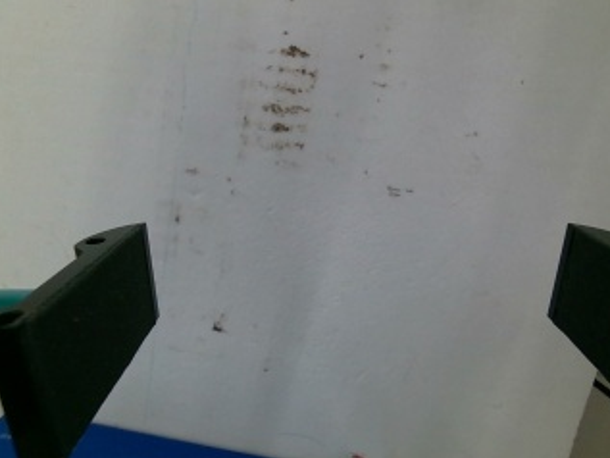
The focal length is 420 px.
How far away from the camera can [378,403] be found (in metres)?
0.28

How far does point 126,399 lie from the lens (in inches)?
11.31

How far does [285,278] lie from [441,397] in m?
0.14

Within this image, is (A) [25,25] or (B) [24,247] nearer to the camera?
(A) [25,25]

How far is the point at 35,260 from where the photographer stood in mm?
273

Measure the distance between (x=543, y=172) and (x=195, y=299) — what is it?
23.6 cm

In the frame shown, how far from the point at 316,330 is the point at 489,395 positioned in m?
0.13

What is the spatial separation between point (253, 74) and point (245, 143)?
0.136 ft

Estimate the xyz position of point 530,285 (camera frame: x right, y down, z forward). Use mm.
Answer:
(147, 37, 268)

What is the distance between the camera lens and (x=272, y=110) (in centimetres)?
25.5

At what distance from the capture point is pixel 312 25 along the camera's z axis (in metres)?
0.25

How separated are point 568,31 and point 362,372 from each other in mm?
248

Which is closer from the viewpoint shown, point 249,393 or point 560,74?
point 560,74

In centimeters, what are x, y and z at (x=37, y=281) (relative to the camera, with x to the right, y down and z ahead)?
(-17.4, 3.5, 27.5)

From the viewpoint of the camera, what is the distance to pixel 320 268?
10.60 inches

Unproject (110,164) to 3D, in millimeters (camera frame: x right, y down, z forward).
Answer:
(-121, -40, 262)

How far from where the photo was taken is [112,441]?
275 mm

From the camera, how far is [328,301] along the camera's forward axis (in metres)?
0.27

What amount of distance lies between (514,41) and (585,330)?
21.7 cm

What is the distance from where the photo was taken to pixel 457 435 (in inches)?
11.25

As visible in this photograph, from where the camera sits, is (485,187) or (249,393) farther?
(249,393)
